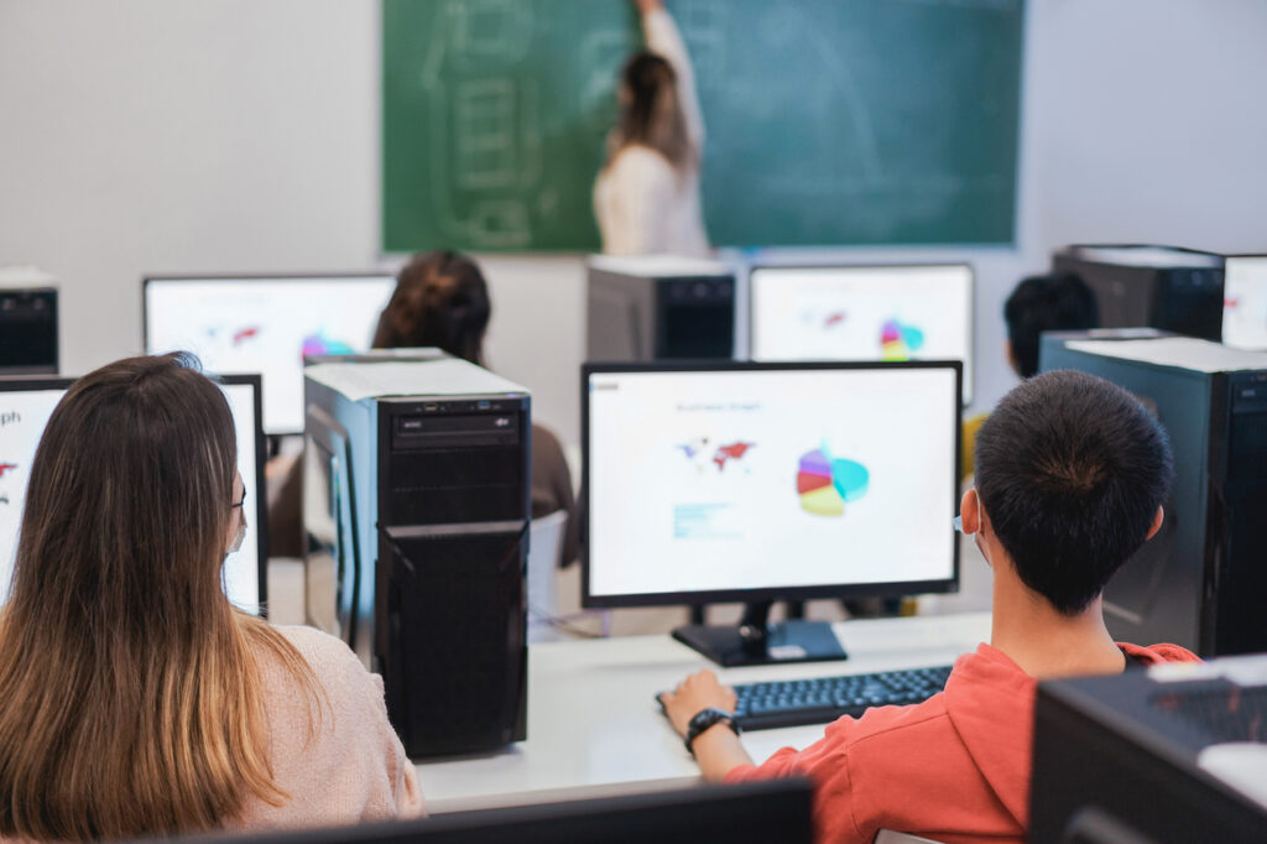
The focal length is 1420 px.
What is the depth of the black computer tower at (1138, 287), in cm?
293.4
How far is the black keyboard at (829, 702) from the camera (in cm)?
184.6
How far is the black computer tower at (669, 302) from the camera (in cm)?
289.1
